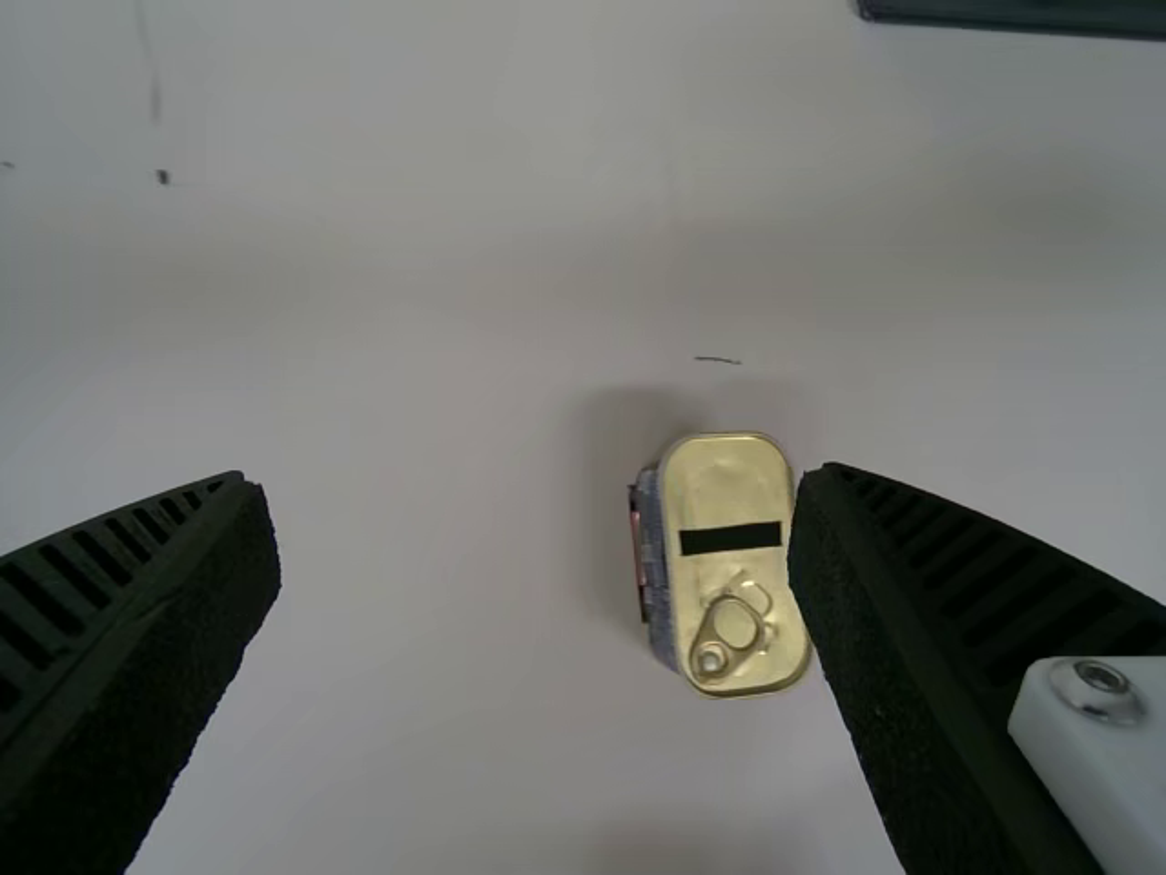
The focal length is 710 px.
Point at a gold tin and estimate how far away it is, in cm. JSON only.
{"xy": [726, 483], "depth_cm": 27.6}
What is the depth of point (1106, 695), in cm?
6.3
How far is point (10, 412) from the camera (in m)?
0.274
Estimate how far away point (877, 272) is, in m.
0.369
